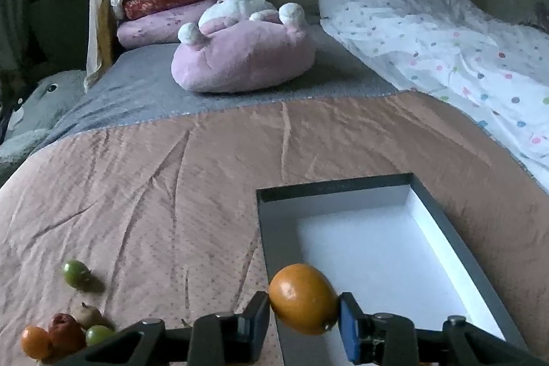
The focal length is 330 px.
**Question:** The orange fruit near (303, 300) width, in cm? Just the number.
**Answer:** 3.4

**Question:** For my depth test, please say which of the orange fruit near (303, 300) and the pink plush pillow near (251, 55) is the farther object.
**Answer:** pink plush pillow

**Question:** How far is the orange fruit near (303, 300) away from the pink plush pillow near (251, 55), in cm? Just the number.
**Answer:** 55.4

